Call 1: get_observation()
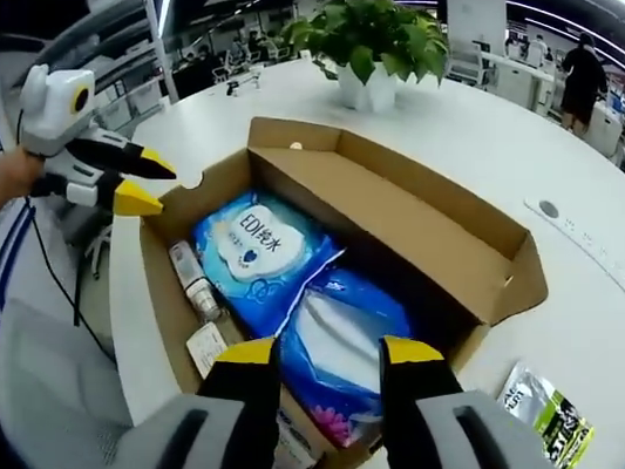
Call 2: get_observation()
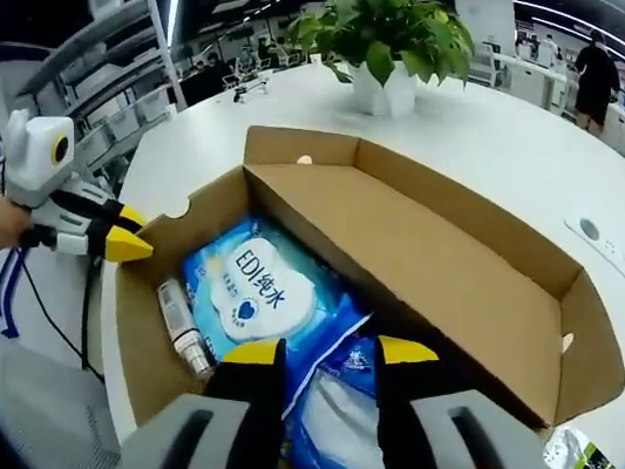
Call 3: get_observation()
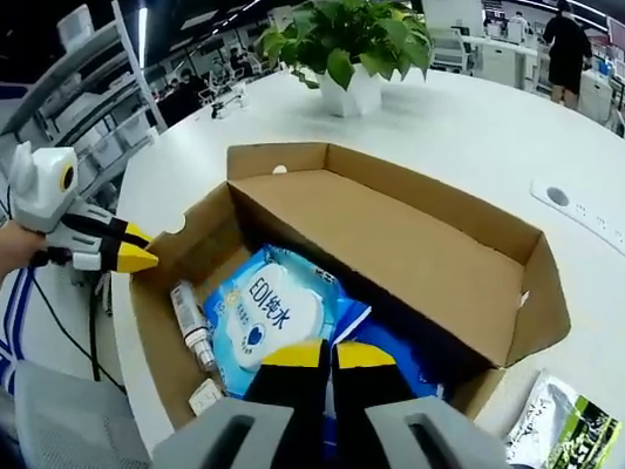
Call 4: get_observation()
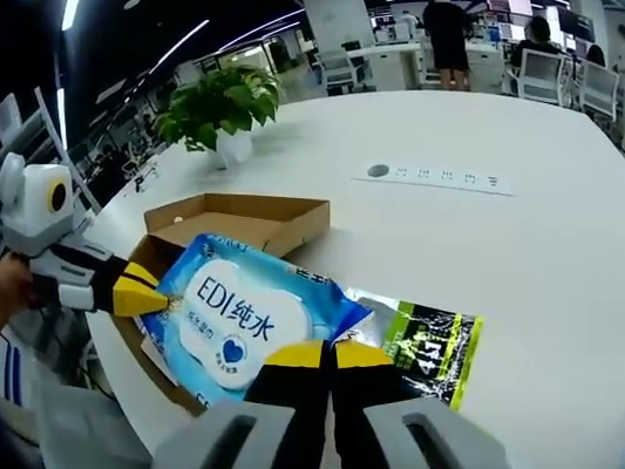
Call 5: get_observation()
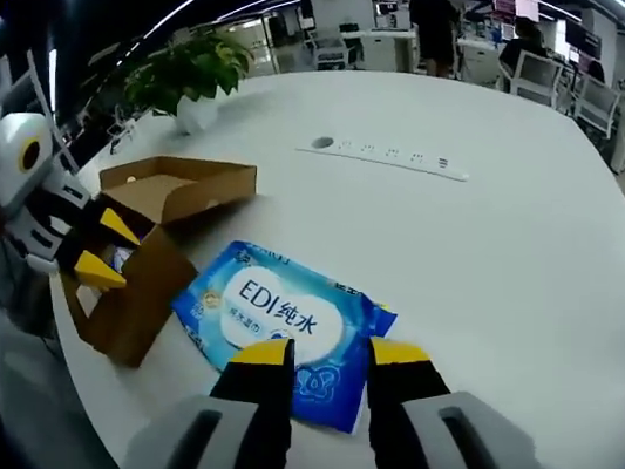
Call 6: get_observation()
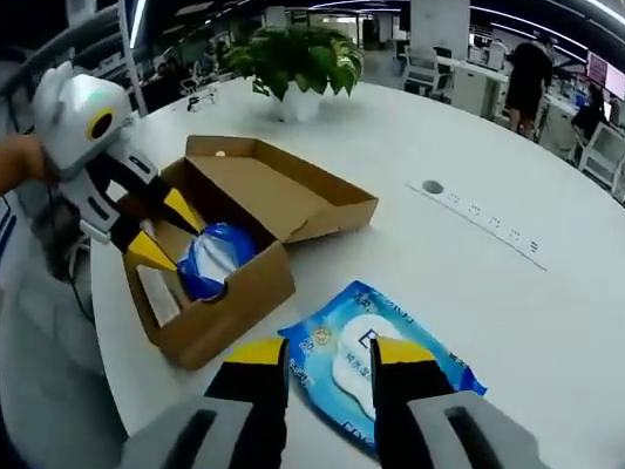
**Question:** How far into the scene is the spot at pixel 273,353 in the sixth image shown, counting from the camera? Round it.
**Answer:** 0.09 m from the camera.

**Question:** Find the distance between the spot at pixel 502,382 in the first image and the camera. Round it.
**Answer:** It's about 0.14 m away.

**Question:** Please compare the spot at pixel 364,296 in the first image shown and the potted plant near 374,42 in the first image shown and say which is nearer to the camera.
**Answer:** The spot at pixel 364,296 in the first image shown is nearer the lens.

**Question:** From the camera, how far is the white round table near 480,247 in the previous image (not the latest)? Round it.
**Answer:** Estimated at 0.23 m.

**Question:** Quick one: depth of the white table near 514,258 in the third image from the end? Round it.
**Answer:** 0.23 m.

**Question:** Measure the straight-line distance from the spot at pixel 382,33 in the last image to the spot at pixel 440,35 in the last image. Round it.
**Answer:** Approximately 1.41 m.

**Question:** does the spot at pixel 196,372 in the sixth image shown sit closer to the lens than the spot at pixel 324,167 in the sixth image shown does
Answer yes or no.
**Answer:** yes

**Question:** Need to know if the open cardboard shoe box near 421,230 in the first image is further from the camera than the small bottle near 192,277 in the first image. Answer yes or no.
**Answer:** no

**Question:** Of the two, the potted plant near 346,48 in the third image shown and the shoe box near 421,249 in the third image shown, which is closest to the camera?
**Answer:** The nearer one is the shoe box.

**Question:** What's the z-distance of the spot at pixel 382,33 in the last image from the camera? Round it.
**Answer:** It's 4.06 m away.

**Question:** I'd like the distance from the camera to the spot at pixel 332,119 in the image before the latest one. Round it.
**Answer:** Estimated at 0.50 m.

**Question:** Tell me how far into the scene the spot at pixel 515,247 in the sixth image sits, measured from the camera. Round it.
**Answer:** 0.29 m, roughly.

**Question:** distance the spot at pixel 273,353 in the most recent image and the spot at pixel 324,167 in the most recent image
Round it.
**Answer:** approx 0.42 m

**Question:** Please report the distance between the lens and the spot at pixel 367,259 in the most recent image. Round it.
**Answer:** Somewhere near 0.31 m.

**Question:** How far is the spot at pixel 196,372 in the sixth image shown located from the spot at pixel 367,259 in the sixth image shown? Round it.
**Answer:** Looks like 0.25 m.

